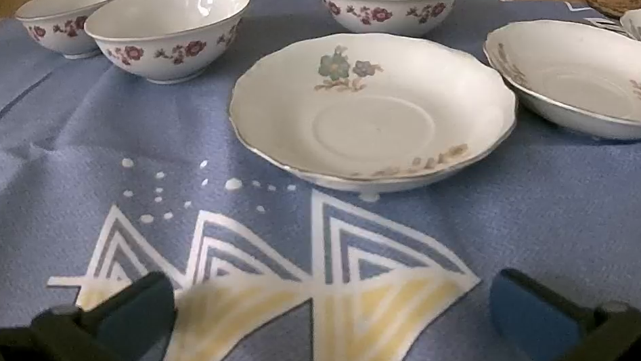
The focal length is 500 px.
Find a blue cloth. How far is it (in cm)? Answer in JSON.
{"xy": [4, 181], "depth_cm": 18.1}
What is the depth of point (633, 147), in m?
0.199
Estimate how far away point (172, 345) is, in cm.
13.0
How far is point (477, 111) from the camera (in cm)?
20.4
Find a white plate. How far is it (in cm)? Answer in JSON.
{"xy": [350, 112], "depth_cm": 22.0}
